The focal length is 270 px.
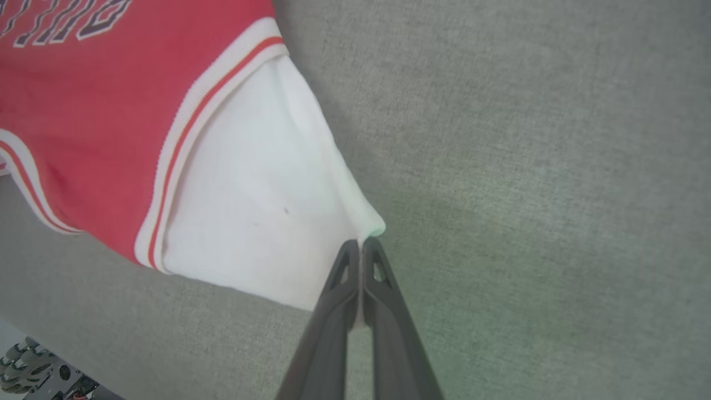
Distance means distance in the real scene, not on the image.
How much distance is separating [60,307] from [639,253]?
32.5 centimetres

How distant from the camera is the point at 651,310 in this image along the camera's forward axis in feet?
0.367

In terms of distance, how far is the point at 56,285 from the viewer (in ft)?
0.560

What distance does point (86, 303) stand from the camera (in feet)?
0.545

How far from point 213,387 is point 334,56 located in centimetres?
19.1

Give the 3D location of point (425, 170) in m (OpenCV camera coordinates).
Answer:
(0.033, -0.013, 0.129)

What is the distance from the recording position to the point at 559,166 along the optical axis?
122 mm

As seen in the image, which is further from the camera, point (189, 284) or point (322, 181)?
point (189, 284)

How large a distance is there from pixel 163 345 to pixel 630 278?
0.787ft

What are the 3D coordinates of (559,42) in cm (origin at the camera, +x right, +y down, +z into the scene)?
(9.8, -7.5, 12.7)

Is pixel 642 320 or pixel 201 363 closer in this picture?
pixel 642 320

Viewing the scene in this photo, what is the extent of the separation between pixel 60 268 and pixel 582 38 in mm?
326

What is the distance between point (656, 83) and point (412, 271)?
0.145 metres

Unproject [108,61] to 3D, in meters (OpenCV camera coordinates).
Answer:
(-0.123, -0.069, 0.133)

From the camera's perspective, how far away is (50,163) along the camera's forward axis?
0.138m

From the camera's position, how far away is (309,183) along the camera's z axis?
11.9 centimetres

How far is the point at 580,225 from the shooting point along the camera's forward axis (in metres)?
0.119

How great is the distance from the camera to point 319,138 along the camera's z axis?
11.8 cm

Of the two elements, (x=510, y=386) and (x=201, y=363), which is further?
(x=201, y=363)

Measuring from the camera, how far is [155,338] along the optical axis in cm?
15.7

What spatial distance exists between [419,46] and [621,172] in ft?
0.357
